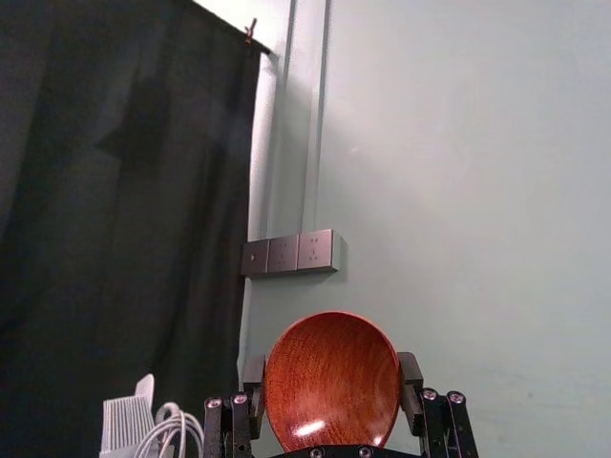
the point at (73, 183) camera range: 764 mm
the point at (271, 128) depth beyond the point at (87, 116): 291 mm
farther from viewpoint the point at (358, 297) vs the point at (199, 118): the point at (199, 118)
